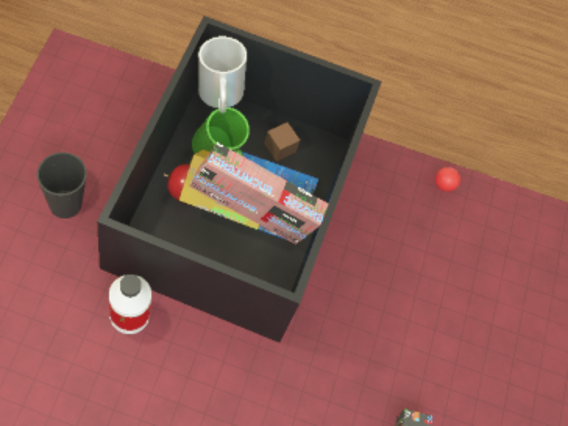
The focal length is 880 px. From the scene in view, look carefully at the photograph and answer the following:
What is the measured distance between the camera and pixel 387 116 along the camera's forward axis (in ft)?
8.018

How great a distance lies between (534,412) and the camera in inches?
54.06

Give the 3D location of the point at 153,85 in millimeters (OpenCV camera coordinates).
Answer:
(-228, -224, 1523)

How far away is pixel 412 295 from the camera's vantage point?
1425 mm

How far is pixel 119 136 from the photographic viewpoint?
146.6 centimetres

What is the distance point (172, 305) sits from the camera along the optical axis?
4.429ft

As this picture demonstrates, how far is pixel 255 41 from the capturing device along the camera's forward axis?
4.560ft

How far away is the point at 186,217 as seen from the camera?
1.416 meters

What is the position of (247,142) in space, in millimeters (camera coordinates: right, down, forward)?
(-63, -119, 1498)

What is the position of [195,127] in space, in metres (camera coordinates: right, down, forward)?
(-0.150, -0.147, 1.495)

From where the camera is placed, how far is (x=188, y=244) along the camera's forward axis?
1396 millimetres

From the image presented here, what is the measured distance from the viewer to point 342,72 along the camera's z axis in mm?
1387

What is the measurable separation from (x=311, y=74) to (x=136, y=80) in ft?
1.047
